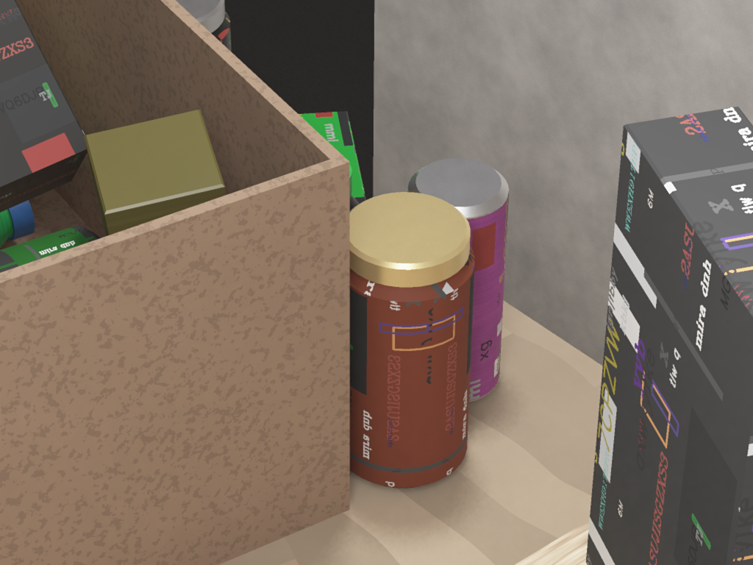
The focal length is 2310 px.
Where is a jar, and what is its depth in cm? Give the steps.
Position in the image: (409, 338)
Endpoints: (412, 192), (412, 487)
Apparent size = 487 − 192 = 295 px
Physical size ≈ 15.8 cm
Distance from the camera = focal length × physical size / apparent size = 2310 × 15.8 / 295 = 123.7 cm
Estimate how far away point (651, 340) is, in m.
0.648
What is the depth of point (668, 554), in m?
0.665
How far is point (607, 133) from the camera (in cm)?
172.7
